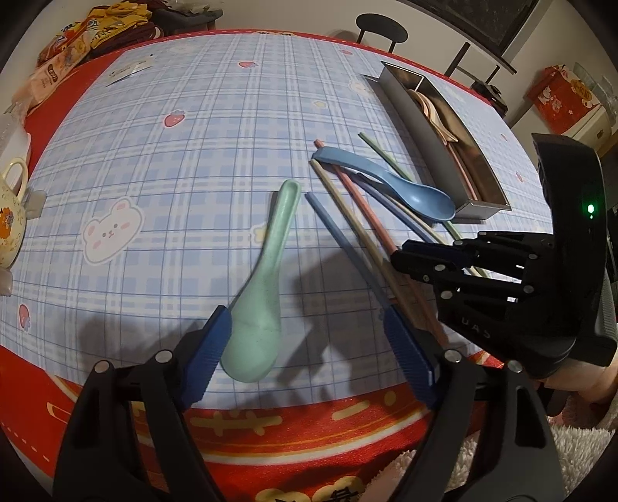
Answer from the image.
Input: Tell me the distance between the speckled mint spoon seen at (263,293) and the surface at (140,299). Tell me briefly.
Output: I'd say 9.3 centimeters.
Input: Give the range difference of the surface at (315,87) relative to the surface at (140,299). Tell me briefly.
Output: That's about 13.5 centimeters.
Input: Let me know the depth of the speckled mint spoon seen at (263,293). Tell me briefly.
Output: The speckled mint spoon seen at (263,293) sits about 14.8 centimeters away.
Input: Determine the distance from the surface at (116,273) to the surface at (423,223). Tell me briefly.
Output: Straight line: 27.0 centimeters.
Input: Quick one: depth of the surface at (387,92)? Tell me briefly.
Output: Looks like 30.1 centimeters.
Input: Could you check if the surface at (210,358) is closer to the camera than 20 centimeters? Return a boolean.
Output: True
